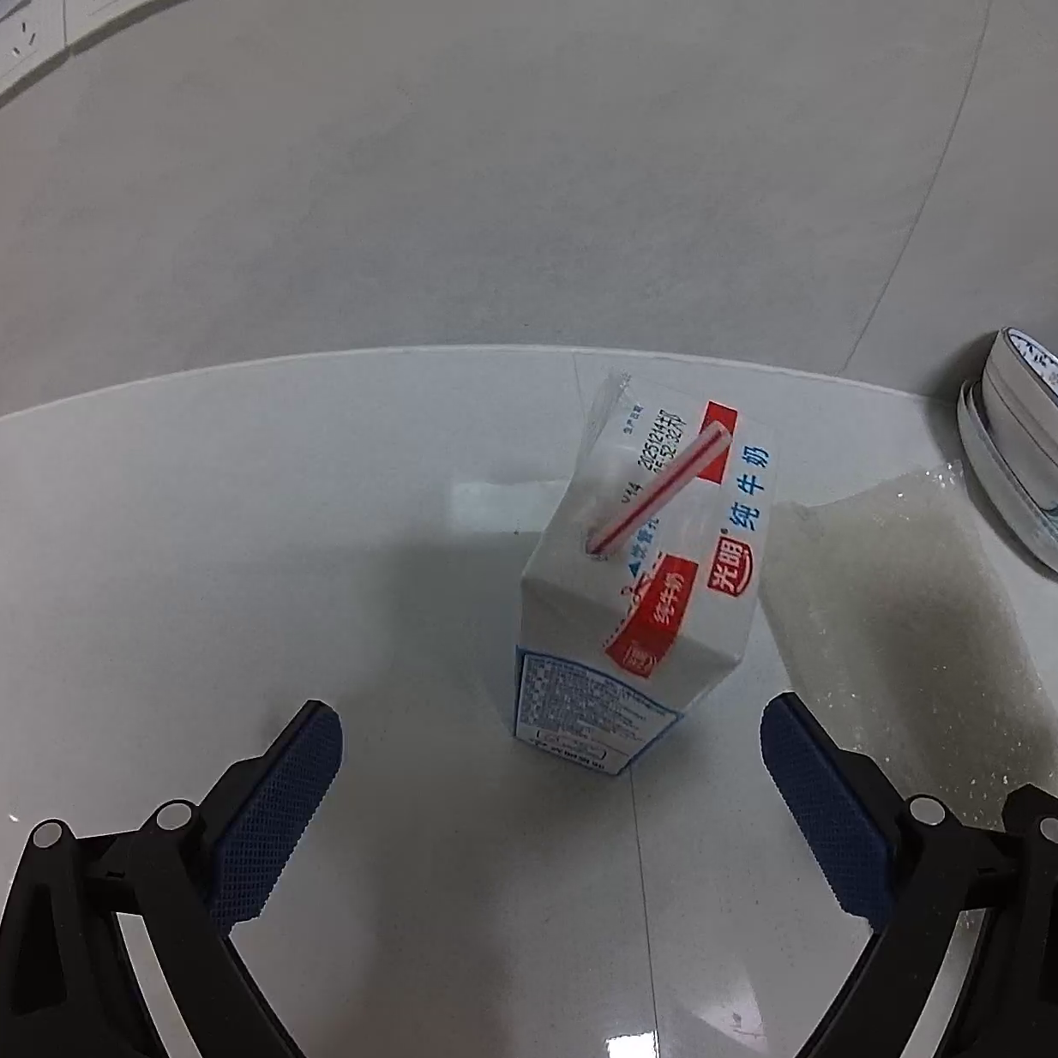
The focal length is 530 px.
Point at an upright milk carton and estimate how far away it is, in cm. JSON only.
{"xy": [624, 592], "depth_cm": 8.9}
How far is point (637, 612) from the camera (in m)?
0.087
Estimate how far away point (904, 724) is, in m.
0.185
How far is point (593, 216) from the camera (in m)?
0.225
